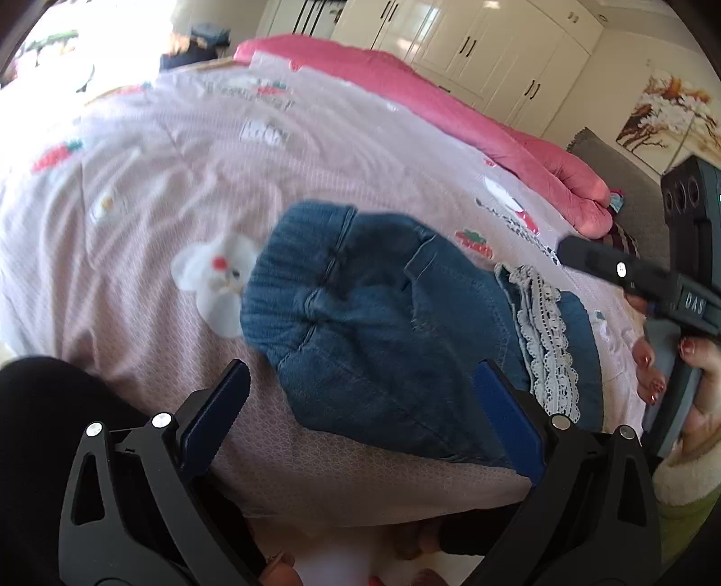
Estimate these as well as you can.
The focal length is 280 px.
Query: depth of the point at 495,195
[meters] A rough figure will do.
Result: Estimated at 0.49 m.
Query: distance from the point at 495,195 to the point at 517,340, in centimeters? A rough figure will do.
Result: It's about 39 cm.
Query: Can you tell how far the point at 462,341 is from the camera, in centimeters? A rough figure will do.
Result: 19 cm.
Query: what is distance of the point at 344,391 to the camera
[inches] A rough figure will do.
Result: Its depth is about 4 in.
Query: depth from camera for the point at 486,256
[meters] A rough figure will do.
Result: That's 0.32 m.
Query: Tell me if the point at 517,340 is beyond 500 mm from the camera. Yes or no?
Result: No
